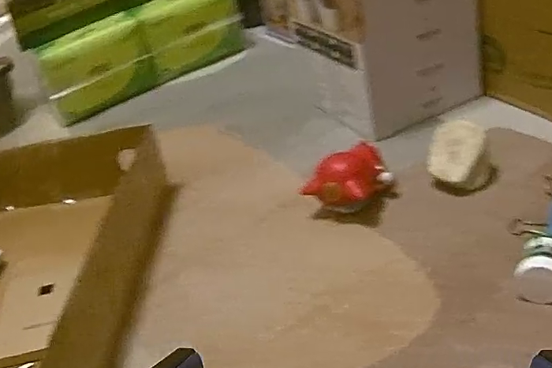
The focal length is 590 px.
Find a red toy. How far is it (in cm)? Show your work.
Location: (345, 180)
Endpoints: (315, 198), (384, 162)
Size in pixels = √((384 - 315)² + (198 - 162)²) = 78 px
Actual size ≈ 6.0 cm
Depth = focal length × actual size / size in pixels = 590 × 6.0 / 78 = 45.4 cm
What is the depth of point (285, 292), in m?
0.382
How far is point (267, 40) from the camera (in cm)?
76.4
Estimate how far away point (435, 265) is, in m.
0.387
